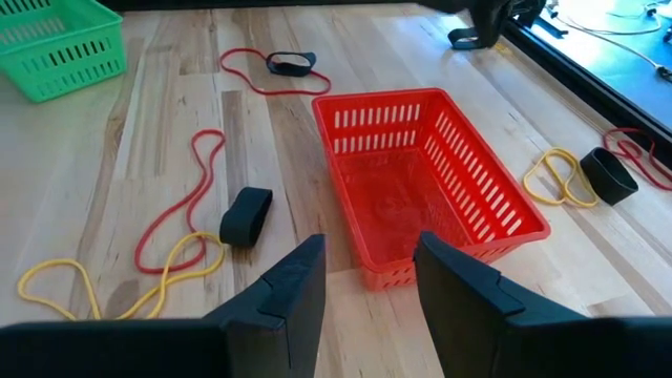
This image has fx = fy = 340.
To get my fingers lined up with the red basket at pixel x=421, y=177, which way and how far do I move sideways? Answer: right: 6 centimeters
What left-right shift would put the TCP in line with the green basket at pixel x=61, y=43? Answer: left: 27 centimeters
how far ahead of the gripper tips is the green basket at pixel x=61, y=43 along its axis Answer: 24 centimeters
How far ahead along the tool axis is the red basket at pixel x=421, y=177 from the TCP? Answer: 18 centimeters
How much do I need to move up or down, in my own frame, to center the gripper on the green basket at pixel x=61, y=43? Answer: up: 7 centimeters
